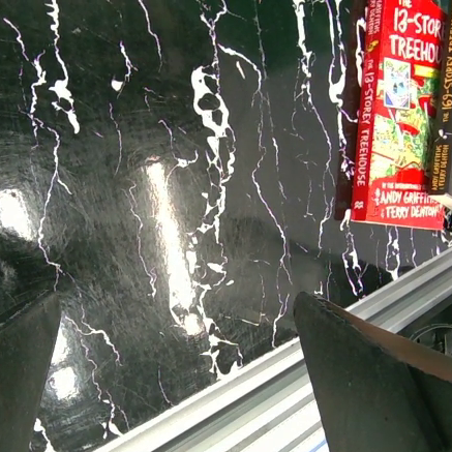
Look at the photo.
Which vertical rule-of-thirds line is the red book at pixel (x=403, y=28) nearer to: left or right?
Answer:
Right.
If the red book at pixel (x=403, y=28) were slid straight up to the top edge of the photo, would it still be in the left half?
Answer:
No.
